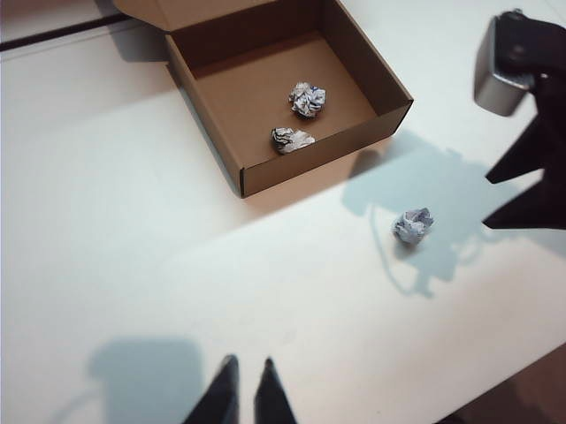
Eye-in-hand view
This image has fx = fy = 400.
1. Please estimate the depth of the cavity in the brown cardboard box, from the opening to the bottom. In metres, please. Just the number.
0.062
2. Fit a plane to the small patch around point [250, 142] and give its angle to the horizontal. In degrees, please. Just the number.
1
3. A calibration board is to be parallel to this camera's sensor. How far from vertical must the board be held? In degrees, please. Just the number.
67
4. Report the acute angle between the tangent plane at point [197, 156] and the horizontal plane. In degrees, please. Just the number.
0
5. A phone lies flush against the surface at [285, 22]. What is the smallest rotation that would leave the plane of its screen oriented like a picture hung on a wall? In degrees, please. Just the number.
4
